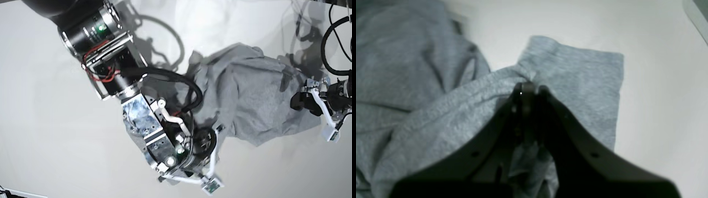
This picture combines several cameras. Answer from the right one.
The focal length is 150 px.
The camera's distance to the spot at pixel (465, 165) comes out to 5.1cm.
The distance from the camera to the spot at pixel (498, 131) is 7.1cm.
In the real scene, the spot at pixel (465, 165) and the spot at pixel (448, 169) are separated by 0.5cm, point to point.
Relative to the camera, the spot at pixel (487, 160) sits at a depth of 5.7cm.
